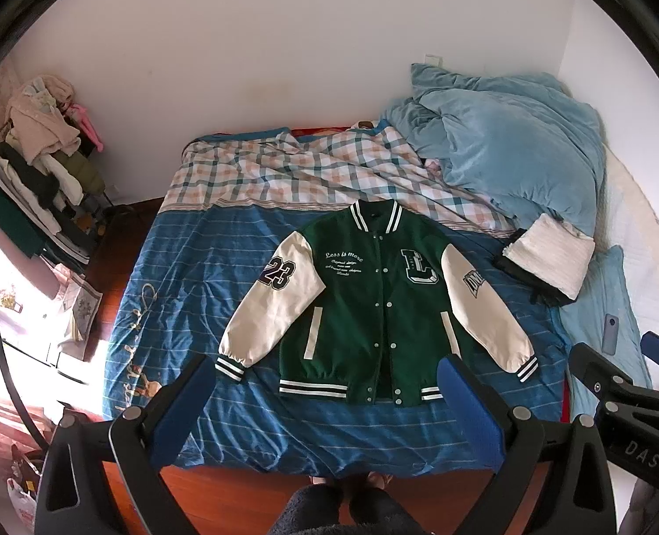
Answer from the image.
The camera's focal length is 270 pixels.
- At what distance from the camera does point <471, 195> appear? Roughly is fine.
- Somewhere near 78 cm.
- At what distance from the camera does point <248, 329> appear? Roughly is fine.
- Somewhere near 62 cm.
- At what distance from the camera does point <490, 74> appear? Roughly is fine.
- Somewhere near 78 cm.
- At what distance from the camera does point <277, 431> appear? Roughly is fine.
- Somewhere near 48 cm.
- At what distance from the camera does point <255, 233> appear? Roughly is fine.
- Somewhere near 80 cm.
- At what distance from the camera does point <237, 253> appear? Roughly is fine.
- Somewhere near 76 cm.
